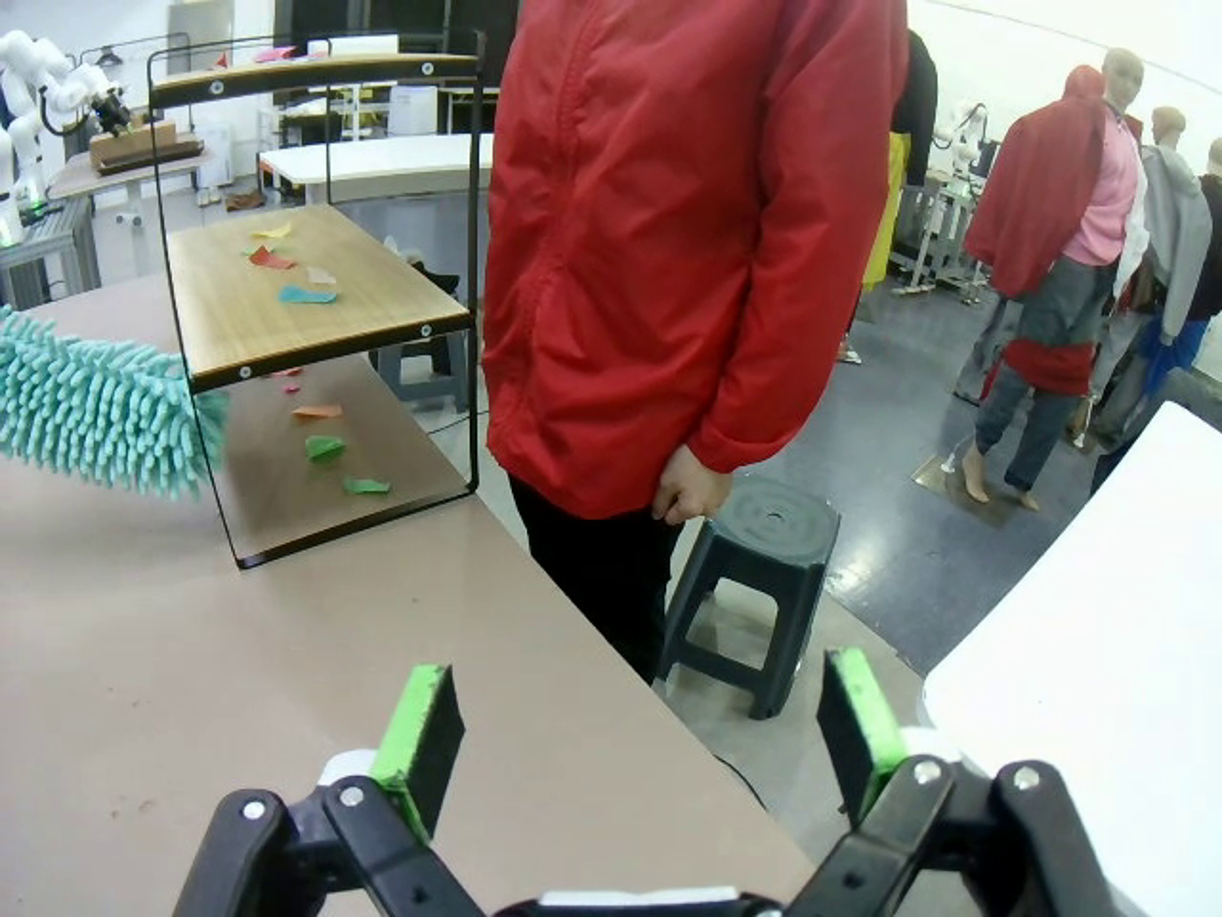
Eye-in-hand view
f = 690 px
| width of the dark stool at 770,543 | 10.6 inches |
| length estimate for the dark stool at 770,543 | 16.5 inches |
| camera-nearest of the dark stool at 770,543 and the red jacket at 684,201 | the red jacket |
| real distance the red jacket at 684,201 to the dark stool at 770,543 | 33.8 inches |
